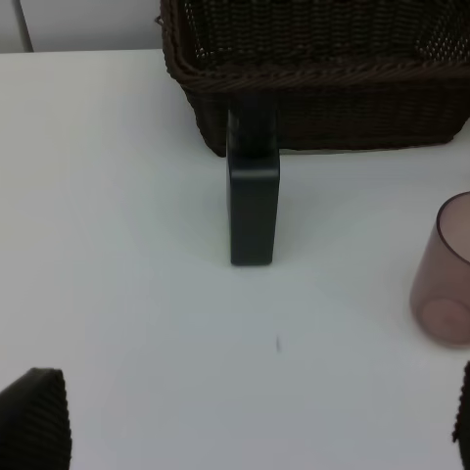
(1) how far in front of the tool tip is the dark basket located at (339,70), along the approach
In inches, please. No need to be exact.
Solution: 15 in.
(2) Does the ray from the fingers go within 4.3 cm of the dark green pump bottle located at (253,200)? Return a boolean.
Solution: False
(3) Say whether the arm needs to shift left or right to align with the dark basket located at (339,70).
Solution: Right.
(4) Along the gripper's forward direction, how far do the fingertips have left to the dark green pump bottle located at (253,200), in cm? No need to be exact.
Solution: 28 cm.
